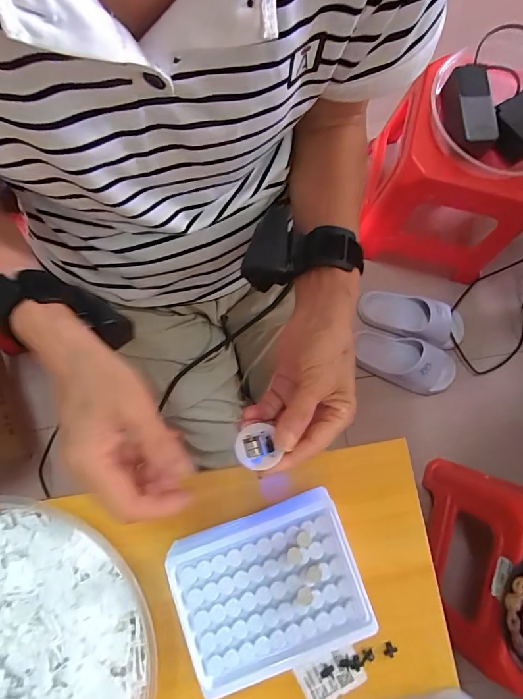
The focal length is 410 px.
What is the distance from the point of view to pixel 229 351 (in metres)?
0.49

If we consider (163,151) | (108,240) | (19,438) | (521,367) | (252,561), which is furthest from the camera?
(521,367)

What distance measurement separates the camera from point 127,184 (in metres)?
0.28

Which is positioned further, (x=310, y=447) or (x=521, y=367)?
(x=521, y=367)

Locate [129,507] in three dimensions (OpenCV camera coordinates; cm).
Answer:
(-7.7, 9.2, 23.7)

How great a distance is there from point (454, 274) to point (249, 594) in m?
0.81

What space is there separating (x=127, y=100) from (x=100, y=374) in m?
0.16

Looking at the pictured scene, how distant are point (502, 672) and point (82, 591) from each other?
586 mm

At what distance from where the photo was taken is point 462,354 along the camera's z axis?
0.86 metres

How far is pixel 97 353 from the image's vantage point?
0.26m

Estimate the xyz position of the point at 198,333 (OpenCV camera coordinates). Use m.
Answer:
(-0.073, -0.019, 0.468)

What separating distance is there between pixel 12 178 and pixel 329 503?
1.032ft

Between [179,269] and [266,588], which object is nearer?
[266,588]

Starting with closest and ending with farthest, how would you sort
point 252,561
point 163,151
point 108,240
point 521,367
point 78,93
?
point 78,93, point 163,151, point 252,561, point 108,240, point 521,367

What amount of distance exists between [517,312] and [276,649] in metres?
0.83

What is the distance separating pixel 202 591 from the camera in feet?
0.96

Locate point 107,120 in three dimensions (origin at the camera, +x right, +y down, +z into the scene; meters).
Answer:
(-0.091, -0.135, 0.239)

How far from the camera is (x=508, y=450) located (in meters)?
0.86

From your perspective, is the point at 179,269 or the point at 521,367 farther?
the point at 521,367

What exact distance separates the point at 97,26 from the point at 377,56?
0.20 metres

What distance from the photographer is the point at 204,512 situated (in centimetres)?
33.3

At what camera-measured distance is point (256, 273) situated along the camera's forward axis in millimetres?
321

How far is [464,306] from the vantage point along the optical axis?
0.88 meters
